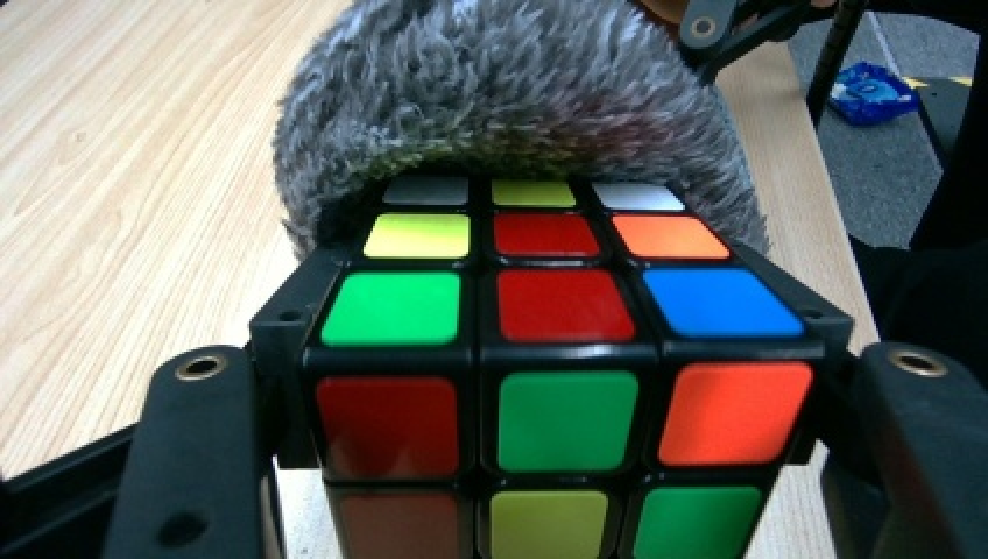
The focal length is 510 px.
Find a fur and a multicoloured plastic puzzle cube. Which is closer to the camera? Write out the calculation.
Fur: pixel (502, 87), depth ≈ 9.2 cm
Multicoloured plastic puzzle cube: pixel (560, 359), depth ≈ 6.1 cm
Depths: 6.1 < 9.2
Answer: multicoloured plastic puzzle cube
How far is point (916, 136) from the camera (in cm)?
116.6
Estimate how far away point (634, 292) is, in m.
0.072
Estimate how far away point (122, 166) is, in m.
0.289
